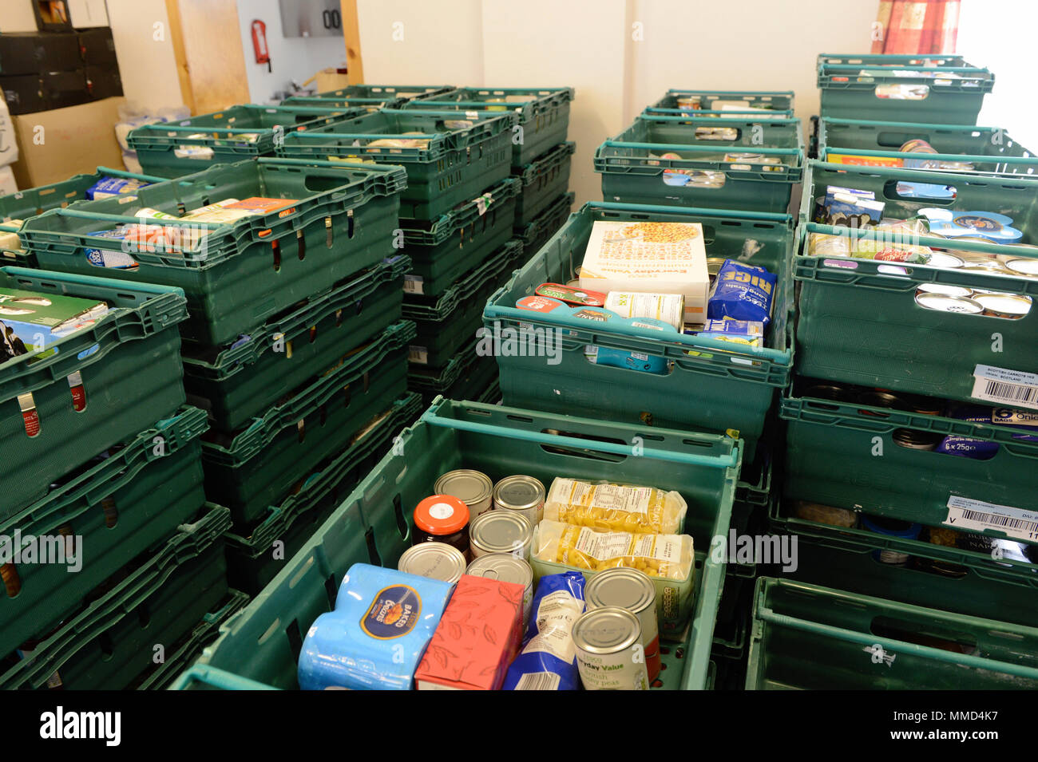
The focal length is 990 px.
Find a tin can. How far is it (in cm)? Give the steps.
Location: (634, 602)
Endpoints: (606, 569), (661, 669)
Apparent size = sqrt((661 - 606)**2 + (669 - 569)**2) = 114 px
Actual size ~ 11.5 cm
Distance = focal length * actual size / apparent size = 990 * 11.5 / 114 = 99.9 cm
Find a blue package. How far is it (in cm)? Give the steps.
Location: (373, 630)
Endpoints: (302, 688), (439, 581)
Apparent size = sqrt((439 - 302)**2 + (688 - 581)**2) = 174 px
Actual size ~ 16.2 cm
Distance = focal length * actual size / apparent size = 990 * 16.2 / 174 = 92.2 cm
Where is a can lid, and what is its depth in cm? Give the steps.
Location: (433, 561)
Endpoints: (400, 558), (464, 565)
Apparent size = sqrt((464 - 400)**2 + (565 - 558)**2) = 64 px
Actual size ~ 6.8 cm
Distance = focal length * actual size / apparent size = 990 * 6.8 / 64 = 105.2 cm
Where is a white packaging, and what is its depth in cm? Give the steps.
Location: (649, 262)
Endpoints: (587, 249), (707, 274)
Apparent size = sqrt((707 - 587)**2 + (274 - 249)**2) = 123 px
Actual size ~ 18.2 cm
Distance = focal length * actual size / apparent size = 990 * 18.2 / 123 = 146.5 cm
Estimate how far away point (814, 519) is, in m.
1.370
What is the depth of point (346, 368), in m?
1.612
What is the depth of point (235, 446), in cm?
135.6
